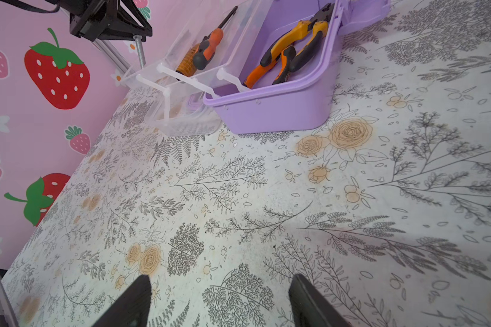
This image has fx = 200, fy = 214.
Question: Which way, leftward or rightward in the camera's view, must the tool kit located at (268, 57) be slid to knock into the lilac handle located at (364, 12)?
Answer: rightward

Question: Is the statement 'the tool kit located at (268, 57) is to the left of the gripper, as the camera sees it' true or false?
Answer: false

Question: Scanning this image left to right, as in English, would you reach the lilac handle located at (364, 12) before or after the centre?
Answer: after

